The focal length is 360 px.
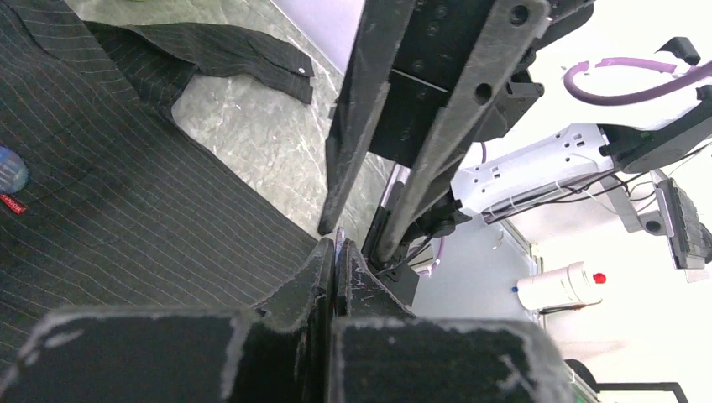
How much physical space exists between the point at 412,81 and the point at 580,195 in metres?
0.775

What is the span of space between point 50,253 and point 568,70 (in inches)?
19.30

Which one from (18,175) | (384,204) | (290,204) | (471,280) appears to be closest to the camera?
(18,175)

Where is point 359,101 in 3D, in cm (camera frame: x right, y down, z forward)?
(0.2, -4.3, 15.2)

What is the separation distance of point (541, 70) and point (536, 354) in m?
0.352

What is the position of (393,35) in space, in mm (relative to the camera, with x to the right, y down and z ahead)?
(16, -71, 152)

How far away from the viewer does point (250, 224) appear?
46.1cm

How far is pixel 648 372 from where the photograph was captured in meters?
1.337

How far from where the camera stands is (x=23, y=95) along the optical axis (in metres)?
0.316

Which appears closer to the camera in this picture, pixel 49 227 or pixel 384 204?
pixel 49 227

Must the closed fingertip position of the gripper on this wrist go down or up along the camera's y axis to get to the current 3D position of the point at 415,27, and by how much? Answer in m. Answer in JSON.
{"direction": "up", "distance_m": 0.095}

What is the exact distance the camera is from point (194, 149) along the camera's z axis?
445mm

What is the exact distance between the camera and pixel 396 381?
0.099 feet

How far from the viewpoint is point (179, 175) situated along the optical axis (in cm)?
42.4

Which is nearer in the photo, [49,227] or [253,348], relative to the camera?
[253,348]

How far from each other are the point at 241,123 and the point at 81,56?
0.195 metres

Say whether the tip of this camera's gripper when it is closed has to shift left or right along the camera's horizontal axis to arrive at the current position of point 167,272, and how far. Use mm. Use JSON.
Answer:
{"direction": "left", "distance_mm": 190}

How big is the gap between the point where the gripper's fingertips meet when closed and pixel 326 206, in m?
0.017

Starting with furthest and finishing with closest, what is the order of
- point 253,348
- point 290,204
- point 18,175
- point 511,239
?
point 511,239
point 290,204
point 18,175
point 253,348

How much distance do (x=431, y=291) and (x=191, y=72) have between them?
51.5 cm

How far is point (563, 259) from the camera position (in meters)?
1.052

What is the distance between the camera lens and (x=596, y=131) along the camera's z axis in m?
0.424

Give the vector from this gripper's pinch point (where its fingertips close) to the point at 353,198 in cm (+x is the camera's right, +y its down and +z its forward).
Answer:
(0.3, -2.6, 46.5)

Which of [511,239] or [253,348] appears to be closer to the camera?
[253,348]

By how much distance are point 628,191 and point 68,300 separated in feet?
3.098

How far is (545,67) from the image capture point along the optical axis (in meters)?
0.322

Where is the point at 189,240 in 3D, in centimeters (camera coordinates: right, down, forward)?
(-18.5, 4.1, 40.2)
